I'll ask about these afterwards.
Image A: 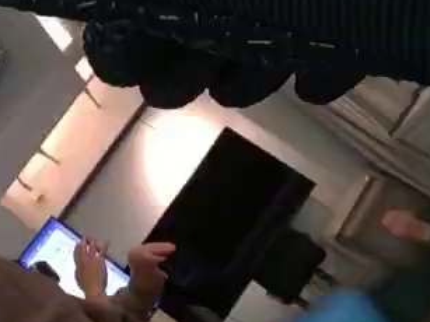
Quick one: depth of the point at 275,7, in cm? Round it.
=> 8
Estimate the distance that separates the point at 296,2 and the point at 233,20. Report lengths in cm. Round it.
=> 1
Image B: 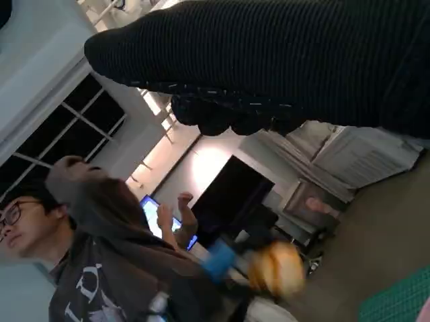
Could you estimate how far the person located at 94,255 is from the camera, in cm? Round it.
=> 55
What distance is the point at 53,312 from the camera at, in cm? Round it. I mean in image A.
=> 60
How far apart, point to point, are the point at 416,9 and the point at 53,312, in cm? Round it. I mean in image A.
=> 59
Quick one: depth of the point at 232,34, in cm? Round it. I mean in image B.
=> 7
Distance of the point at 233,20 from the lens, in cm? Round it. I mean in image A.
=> 8
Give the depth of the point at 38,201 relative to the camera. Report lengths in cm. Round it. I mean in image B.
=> 61
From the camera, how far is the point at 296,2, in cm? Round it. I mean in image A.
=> 8
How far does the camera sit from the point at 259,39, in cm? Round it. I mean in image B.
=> 7
